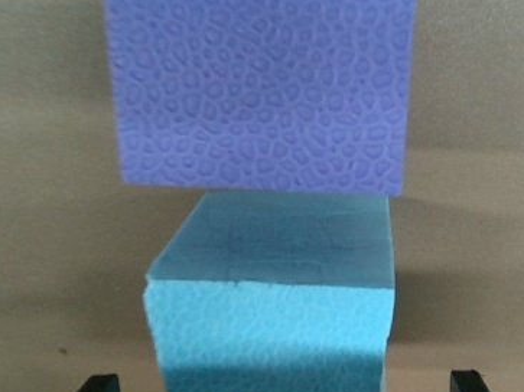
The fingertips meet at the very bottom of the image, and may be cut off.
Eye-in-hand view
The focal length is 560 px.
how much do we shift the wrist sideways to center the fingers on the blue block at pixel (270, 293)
Left 0.1 cm.
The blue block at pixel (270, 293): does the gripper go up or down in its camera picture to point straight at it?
Up.
